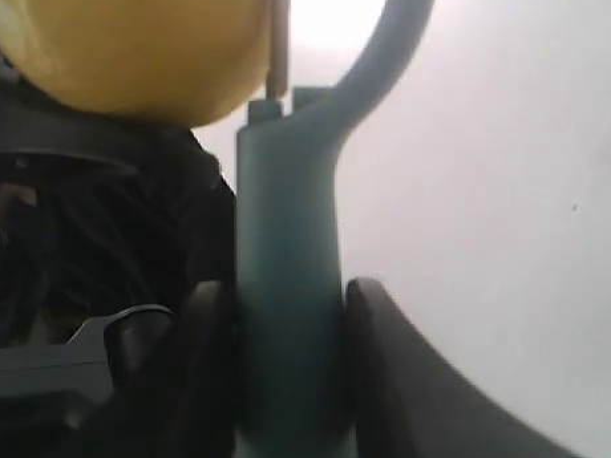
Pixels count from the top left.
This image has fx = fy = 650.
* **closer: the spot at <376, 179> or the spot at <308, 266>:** The spot at <308, 266>.
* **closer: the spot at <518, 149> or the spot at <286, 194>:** The spot at <286, 194>.
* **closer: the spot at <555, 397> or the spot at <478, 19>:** The spot at <555, 397>.
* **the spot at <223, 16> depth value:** 10.4 cm.
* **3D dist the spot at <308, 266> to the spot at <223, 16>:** 4.3 cm.
